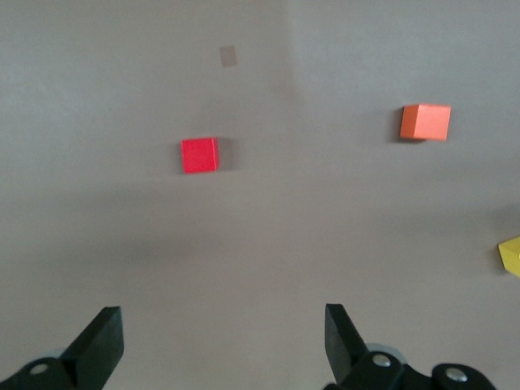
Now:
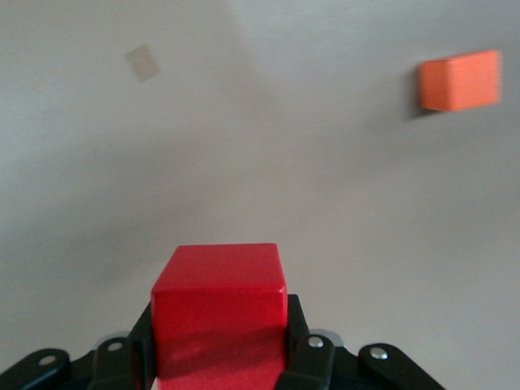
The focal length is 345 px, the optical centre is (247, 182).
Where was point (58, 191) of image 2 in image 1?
[148, 120]
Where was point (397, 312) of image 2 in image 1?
[351, 286]
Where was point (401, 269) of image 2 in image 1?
[361, 251]
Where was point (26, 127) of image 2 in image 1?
[144, 74]
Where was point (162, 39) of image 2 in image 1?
[244, 45]
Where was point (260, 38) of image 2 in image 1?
[304, 61]
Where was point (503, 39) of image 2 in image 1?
[463, 106]
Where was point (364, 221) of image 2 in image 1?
[342, 205]
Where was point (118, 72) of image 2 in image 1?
[211, 57]
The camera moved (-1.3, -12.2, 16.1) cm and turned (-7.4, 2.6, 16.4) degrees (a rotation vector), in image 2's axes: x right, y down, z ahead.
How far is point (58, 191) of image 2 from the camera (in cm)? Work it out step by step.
Same point in image 1: (148, 120)
Lens distortion: small
Without the rotation = (148, 120) rotated by (7.4, -2.6, -16.4) degrees = (107, 107)
Shift in y = 107 − 191 = -84 px
Pixels from centre = 107 − 182 = -75 px
Depth = (focal length × move down − pixels from centre × move ahead) / shift = (345 × (-12.2) − (-75) × 16.1) / (-84) = (-4209 − (-1207.5)) / (-84) = -3001.5 / (-84) = 35.7 cm
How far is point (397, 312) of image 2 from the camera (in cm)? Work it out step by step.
Same point in image 1: (351, 286)
Lens distortion: small
Without the rotation = (351, 286) rotated by (7.4, -2.6, -16.4) degrees = (350, 209)
Shift in y = 209 − 312 = -103 px
Pixels from centre = 209 − 182 = 27 px
Depth = (focal length × move down − pixels from centre × move ahead) / shift = (345 × (-12.2) − 27 × 16.1) / (-103) = (-4209 − 434.7) / (-103) = -4643.7 / (-103) = 45.1 cm
